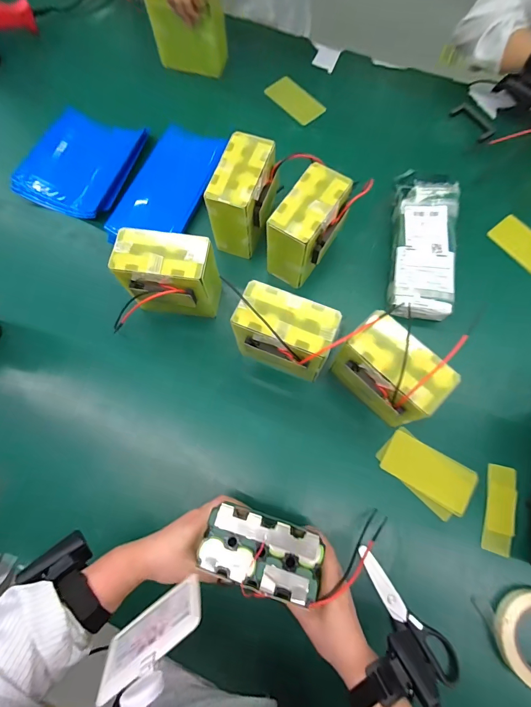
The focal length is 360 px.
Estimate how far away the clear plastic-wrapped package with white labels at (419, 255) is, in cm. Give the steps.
Endpoints: (428, 180), (419, 319)
True size: about 25.7 cm
Apparent size = sqrt((428 - 419)^2 + (319 - 180)^2) = 139 px
Distance = focal length * true size / apparent size = 360 * 25.7 / 139 = 66.6 cm
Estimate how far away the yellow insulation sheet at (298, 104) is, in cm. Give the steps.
Endpoints: (273, 83), (316, 119)
True size: about 12.8 cm
Apparent size = sqrt((316 - 273)^2 + (119 - 83)^2) = 56 px
Distance = focal length * true size / apparent size = 360 * 12.8 / 56 = 82.3 cm
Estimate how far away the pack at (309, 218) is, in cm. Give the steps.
Endpoints: (336, 171), (272, 275)
True size: about 21.0 cm
Apparent size = sqrt((336 - 272)^2 + (275 - 171)^2) = 122 px
Distance = focal length * true size / apparent size = 360 * 21.0 / 122 = 62.0 cm
